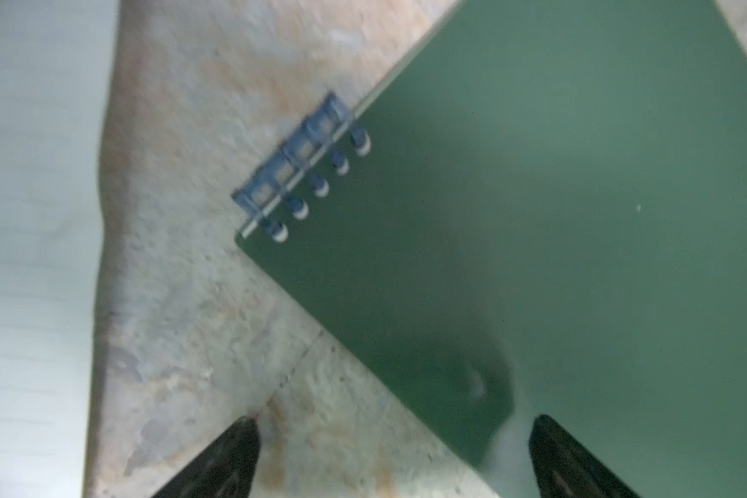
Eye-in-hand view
need to line up on the lined page, how much each way The horizontal and vertical correction to target the lined page is 10.1 centimetres left and 10.5 centimetres up.
How much space is there between your fingertips and the dark green notebook? The separation between the fingertips and the dark green notebook measures 8.4 centimetres.
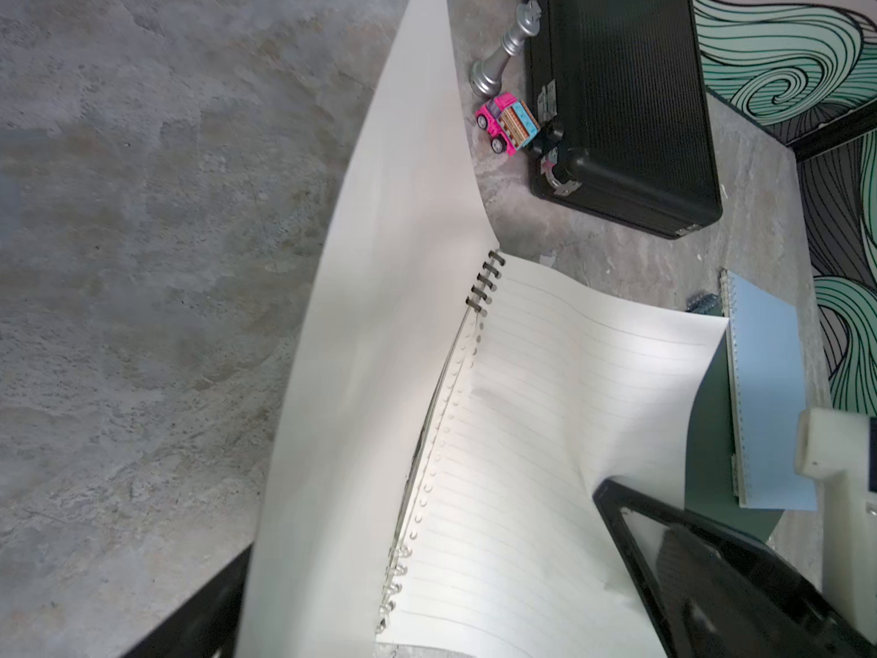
need to line up on the pink toy car, how much each way The horizontal and vertical correction to target the pink toy car is 2.6 centimetres right and 9.0 centimetres up.
How much space is there between your fingertips and the lined page at pixel (489,571)? The separation between the fingertips and the lined page at pixel (489,571) measures 18.2 centimetres.
